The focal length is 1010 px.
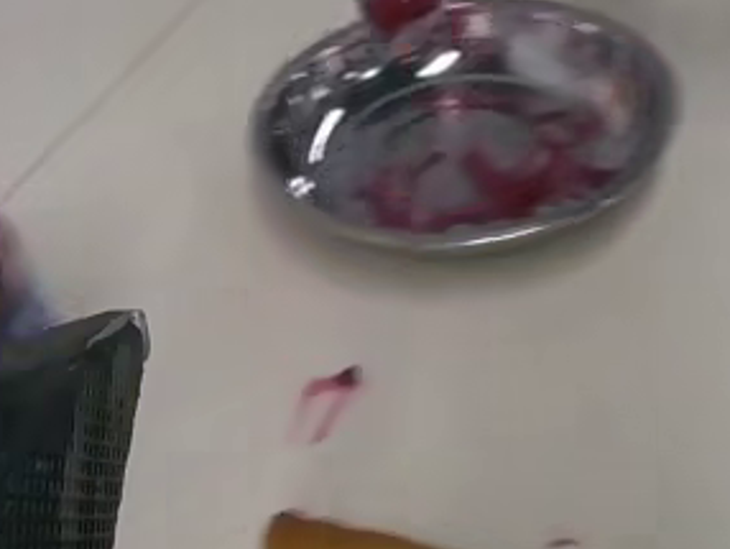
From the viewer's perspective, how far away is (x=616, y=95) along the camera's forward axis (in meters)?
0.339

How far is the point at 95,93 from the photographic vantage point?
0.423 m

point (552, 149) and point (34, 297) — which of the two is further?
point (552, 149)

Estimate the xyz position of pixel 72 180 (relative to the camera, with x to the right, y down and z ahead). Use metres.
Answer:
(-0.108, -0.035, 0.378)

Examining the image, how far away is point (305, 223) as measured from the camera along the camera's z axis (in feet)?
1.113

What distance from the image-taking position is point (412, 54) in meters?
0.376

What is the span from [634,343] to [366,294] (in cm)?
8.1

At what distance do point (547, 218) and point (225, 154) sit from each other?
0.135m

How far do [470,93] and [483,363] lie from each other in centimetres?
12.5

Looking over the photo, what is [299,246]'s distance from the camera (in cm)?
33.1

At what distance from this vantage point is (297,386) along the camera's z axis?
28.7 cm

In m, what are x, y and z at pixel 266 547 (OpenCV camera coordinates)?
(-0.021, 0.060, 0.225)

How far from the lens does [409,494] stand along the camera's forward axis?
0.255 metres

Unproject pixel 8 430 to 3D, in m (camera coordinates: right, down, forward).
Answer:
(-0.024, 0.011, 0.071)

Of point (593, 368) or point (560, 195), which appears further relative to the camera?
point (560, 195)

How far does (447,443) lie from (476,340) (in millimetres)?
36

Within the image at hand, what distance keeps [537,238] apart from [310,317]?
0.072 m

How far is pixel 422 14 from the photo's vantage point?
337 millimetres

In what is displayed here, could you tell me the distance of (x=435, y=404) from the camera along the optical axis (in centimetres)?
27.5

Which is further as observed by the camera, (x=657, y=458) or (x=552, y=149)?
(x=552, y=149)

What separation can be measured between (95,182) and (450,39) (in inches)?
5.55
